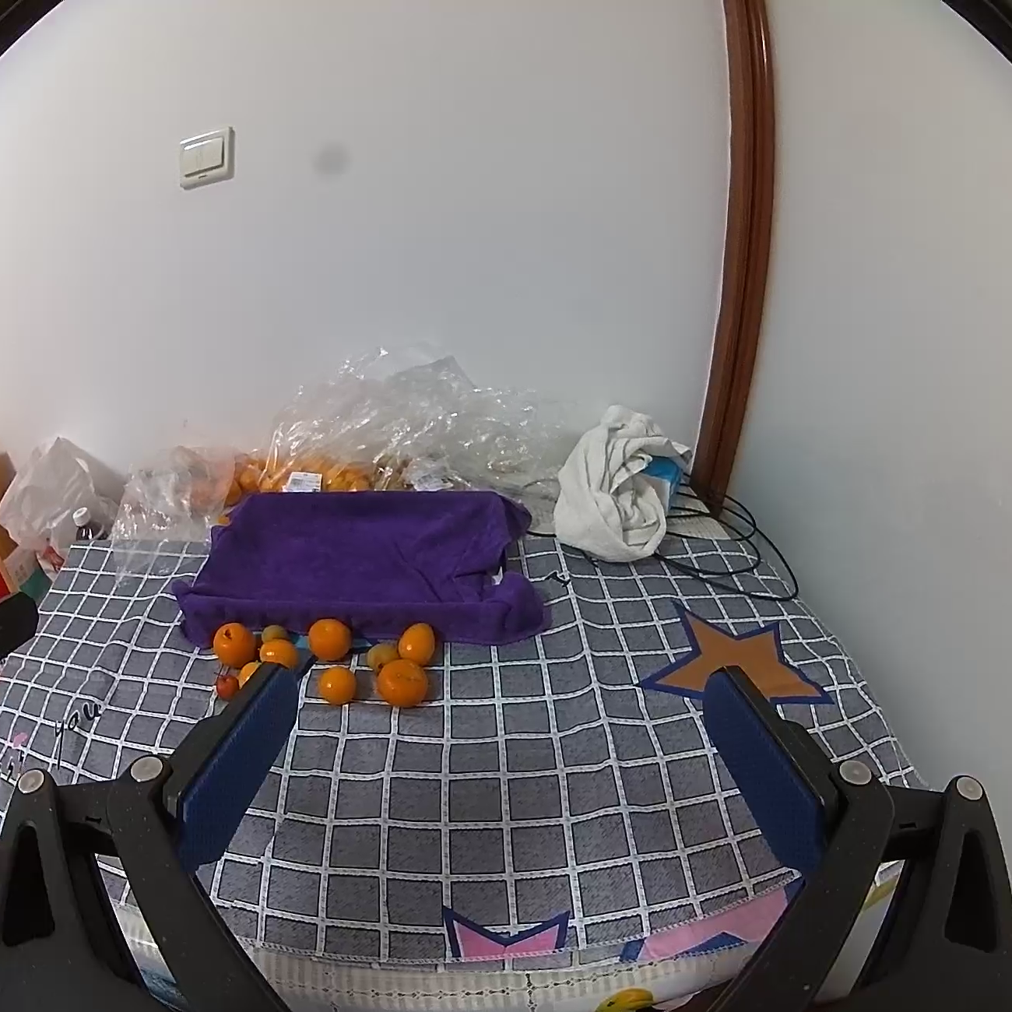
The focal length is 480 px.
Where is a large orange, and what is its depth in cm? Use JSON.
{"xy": [402, 683], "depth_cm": 36.7}
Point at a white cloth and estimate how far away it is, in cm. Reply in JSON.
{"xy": [609, 511], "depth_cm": 52.0}
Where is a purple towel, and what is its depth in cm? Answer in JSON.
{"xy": [381, 563], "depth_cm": 52.3}
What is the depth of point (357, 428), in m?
0.664
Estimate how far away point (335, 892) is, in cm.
23.5
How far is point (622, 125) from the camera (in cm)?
48.9
